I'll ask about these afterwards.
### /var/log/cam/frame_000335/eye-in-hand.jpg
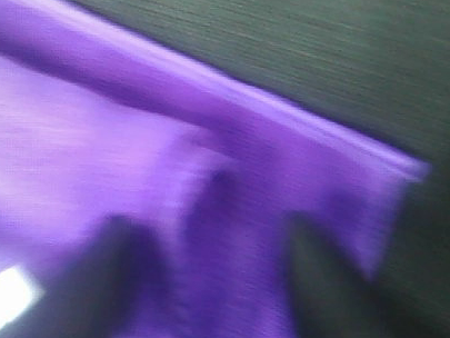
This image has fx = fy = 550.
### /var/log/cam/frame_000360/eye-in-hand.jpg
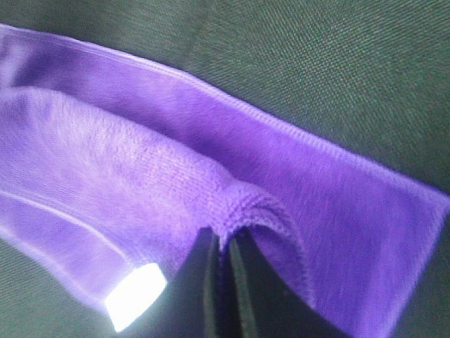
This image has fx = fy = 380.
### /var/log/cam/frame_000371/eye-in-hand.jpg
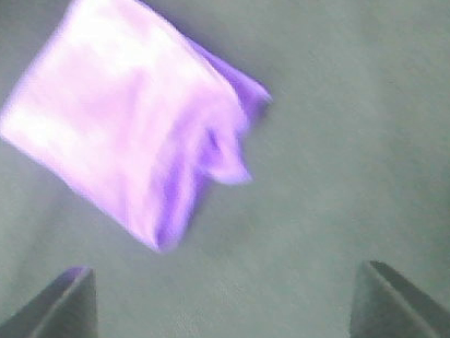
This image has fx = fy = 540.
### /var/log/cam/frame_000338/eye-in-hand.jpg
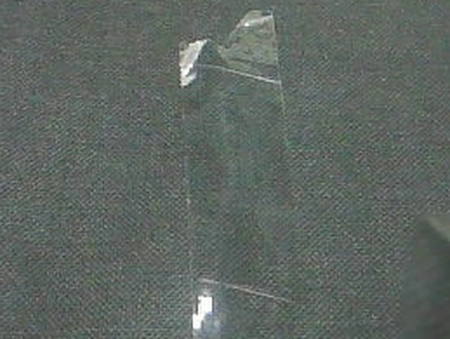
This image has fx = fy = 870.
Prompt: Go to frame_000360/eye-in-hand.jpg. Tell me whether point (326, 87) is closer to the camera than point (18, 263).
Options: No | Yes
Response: Yes

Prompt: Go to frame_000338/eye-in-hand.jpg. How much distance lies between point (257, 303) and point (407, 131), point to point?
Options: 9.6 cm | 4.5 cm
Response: 9.6 cm

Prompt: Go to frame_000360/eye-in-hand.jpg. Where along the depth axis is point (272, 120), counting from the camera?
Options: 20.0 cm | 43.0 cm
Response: 20.0 cm

